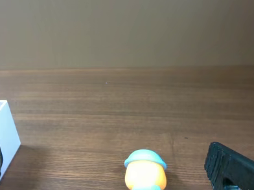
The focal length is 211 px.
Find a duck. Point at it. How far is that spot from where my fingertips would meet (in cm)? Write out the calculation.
Where the fingertips would meet: at (107, 149), depth ≈ 9.5 cm
Duck: at (145, 169), depth ≈ 25.8 cm
Forward = object depth − fingertip depth = 25.8 − 9.5 = 16.3 cm
Right of the fingertips ≈ 4.7 cm
Down from the fingertips ≈ 8.5 cm
Total distance = √(forward² + right² + down²) = √(16.3² + 4.7² + 8.5²) = 19.0 cm
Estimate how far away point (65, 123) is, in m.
0.41
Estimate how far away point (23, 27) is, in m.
0.61
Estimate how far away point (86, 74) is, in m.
0.61
